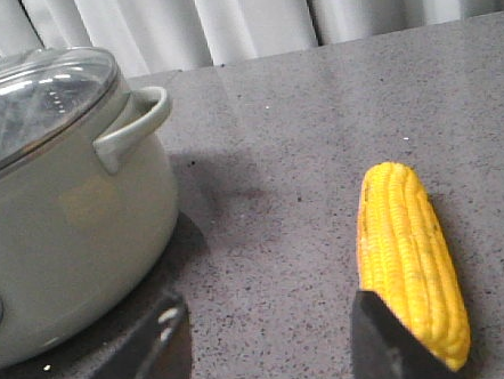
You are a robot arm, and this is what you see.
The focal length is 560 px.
Operator: The corn would end up on which side, left or right, if the picture were turned through 360°?
Robot: right
Operator: Looking through the wrist camera, on which side of the gripper would you not find the corn: left or right?
Robot: left
Operator: Suppose the robot wants the pot at <39, 190> dead centre in its view. Should it rotate the camera right or left?
Robot: left
